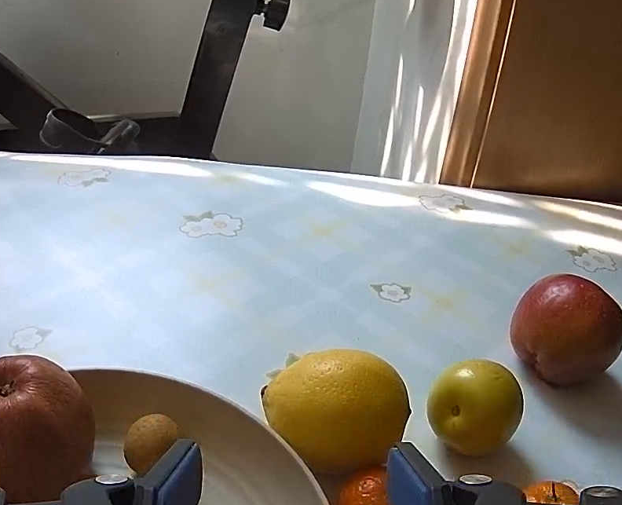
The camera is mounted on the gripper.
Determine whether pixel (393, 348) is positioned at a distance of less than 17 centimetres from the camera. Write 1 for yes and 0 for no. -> 0
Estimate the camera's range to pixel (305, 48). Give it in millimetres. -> 1099 millimetres.
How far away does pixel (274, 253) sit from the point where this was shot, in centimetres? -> 40.9 centimetres.
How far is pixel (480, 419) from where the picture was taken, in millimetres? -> 254 millimetres.
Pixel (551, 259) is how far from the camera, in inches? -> 17.7 inches.
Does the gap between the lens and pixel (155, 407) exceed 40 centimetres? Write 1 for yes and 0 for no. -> 0
